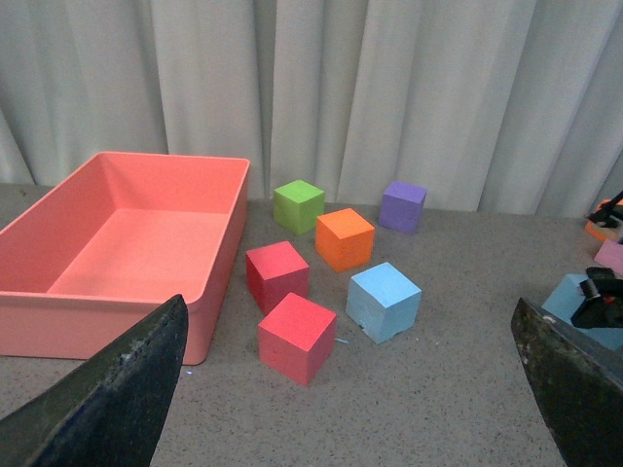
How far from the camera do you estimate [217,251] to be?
1.368 feet

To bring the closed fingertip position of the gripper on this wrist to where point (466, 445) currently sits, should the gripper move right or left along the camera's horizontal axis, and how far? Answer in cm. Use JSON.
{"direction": "right", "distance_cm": 13.3}

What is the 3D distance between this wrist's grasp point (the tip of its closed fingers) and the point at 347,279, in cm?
44.9

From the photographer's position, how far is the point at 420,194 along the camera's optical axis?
25.04 inches

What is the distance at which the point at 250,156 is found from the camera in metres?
0.68

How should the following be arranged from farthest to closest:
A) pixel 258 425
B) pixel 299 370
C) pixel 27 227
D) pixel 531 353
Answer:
pixel 27 227 > pixel 299 370 > pixel 258 425 > pixel 531 353

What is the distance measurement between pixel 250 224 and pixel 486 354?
40.0cm

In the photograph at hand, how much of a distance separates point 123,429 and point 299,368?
32.8 centimetres

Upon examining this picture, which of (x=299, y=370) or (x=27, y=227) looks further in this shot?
(x=27, y=227)

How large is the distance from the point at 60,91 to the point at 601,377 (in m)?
0.79

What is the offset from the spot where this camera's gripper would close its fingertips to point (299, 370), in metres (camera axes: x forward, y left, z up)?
(0.285, 0.022, -0.112)

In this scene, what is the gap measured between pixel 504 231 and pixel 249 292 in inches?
18.31

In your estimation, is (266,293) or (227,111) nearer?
(266,293)

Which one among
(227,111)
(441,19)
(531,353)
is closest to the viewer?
(531,353)

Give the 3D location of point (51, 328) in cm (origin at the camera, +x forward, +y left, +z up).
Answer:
(37.2, 25.2, -8.6)

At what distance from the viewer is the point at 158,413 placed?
8.5cm

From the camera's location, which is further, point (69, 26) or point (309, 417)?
point (69, 26)

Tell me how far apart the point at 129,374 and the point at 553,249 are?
2.361ft

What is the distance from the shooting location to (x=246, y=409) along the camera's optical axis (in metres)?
0.37

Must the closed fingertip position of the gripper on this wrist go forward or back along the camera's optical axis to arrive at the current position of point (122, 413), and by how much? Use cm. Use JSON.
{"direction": "back", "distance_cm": 3.1}

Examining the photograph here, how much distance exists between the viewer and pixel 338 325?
0.47 metres

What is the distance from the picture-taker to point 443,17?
0.56 meters

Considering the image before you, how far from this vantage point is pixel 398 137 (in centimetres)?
65.0

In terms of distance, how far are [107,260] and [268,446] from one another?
358mm

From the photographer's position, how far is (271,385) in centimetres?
39.6

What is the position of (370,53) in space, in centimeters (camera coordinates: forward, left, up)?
(56.4, -8.6, 27.0)

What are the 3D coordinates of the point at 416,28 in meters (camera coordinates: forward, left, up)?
(0.555, -0.151, 0.303)
